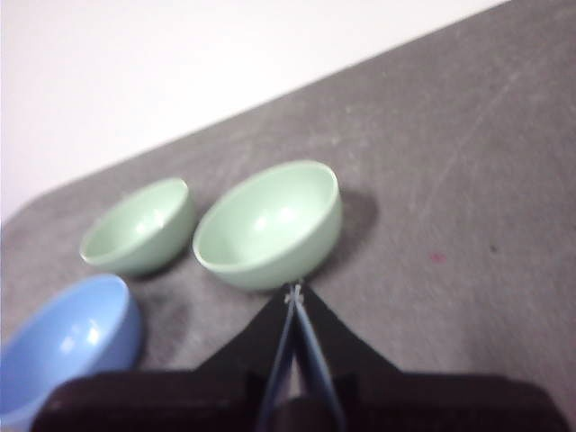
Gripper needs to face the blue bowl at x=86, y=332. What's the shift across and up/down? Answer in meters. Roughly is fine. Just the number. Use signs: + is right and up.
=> (-0.20, -0.18)
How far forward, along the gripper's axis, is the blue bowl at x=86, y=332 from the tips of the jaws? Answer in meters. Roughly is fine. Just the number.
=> 0.21
